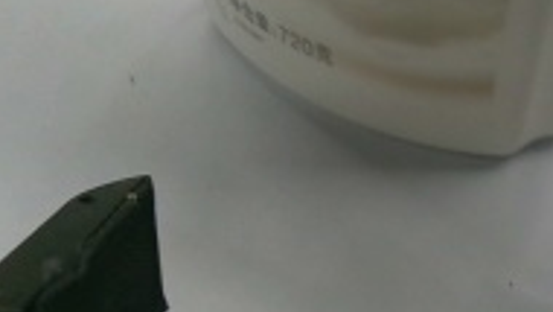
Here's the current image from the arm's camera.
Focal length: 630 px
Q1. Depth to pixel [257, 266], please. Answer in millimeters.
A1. 132 mm.

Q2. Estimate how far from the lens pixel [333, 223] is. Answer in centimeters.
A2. That's 13.5 cm.

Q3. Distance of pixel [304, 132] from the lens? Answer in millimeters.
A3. Maybe 149 mm.

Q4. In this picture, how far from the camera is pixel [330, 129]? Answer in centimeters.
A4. 14.8 cm, roughly.

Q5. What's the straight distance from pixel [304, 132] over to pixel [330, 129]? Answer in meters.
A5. approx 0.006 m

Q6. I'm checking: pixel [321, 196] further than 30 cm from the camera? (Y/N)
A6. N

